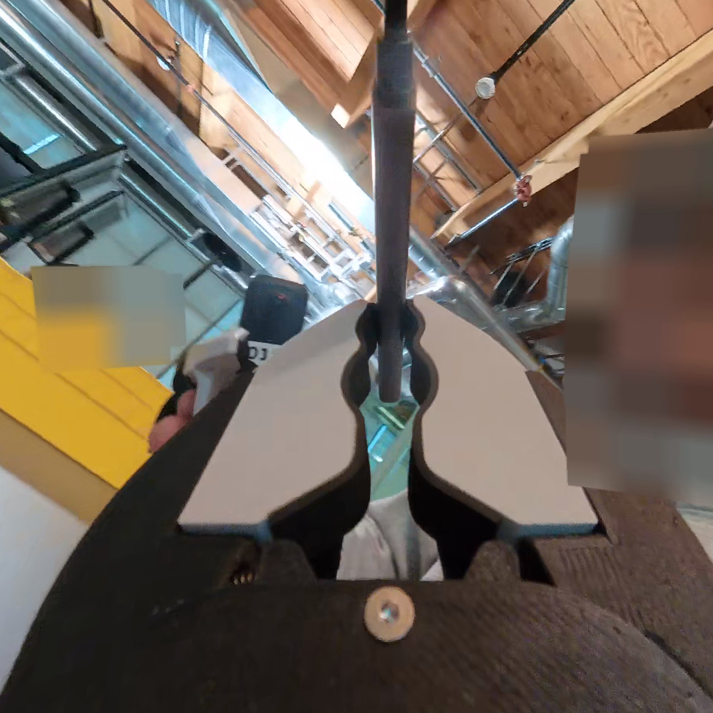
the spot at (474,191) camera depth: 128.7 in
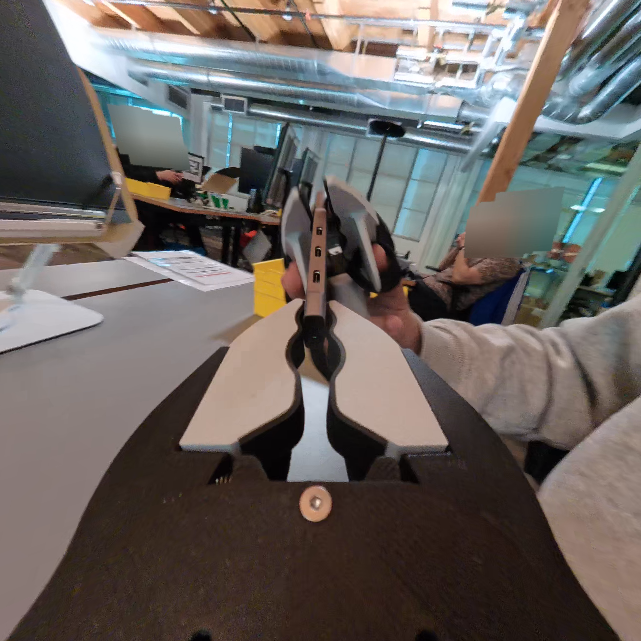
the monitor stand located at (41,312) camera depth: 14.9 in
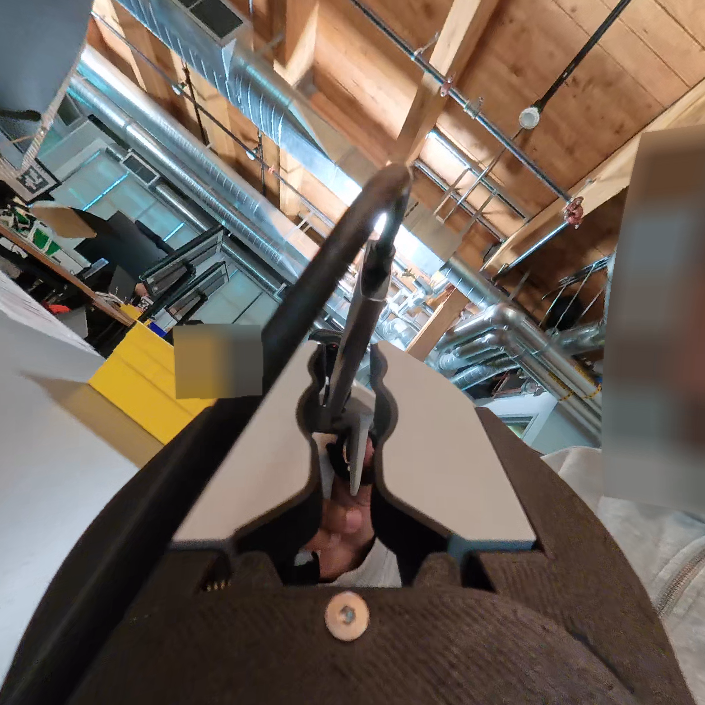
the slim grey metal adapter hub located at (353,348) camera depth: 5.5 in
